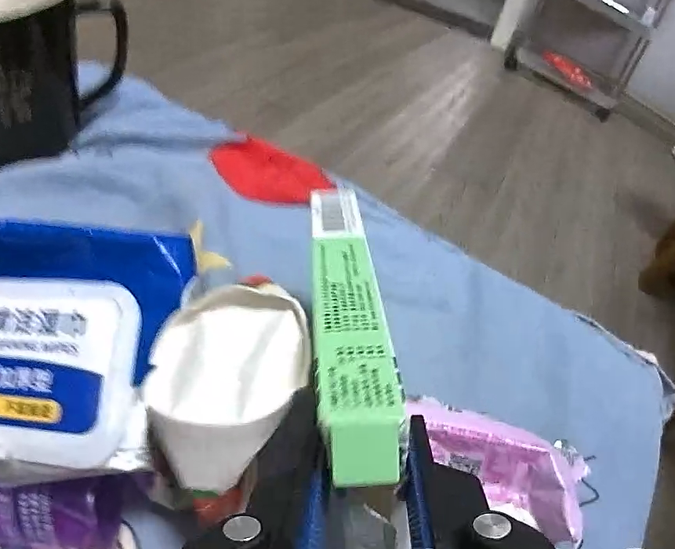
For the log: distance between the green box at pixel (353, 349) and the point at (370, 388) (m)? 0.014 m.
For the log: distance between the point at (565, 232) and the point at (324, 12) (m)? 0.992 m.
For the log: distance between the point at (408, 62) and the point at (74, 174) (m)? 1.022 m.
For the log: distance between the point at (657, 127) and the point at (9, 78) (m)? 1.607 m.
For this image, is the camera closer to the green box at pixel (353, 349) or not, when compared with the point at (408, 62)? Yes.
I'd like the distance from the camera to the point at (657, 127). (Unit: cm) 123.4 cm.
